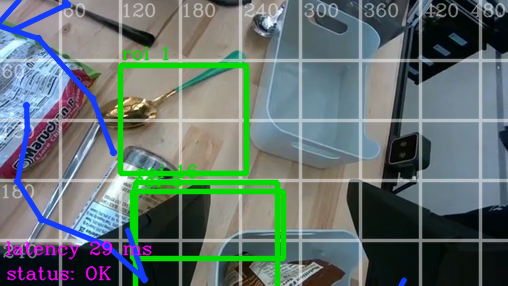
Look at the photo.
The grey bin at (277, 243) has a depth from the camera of 256 mm.
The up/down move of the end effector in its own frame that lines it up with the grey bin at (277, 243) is 124 mm down.
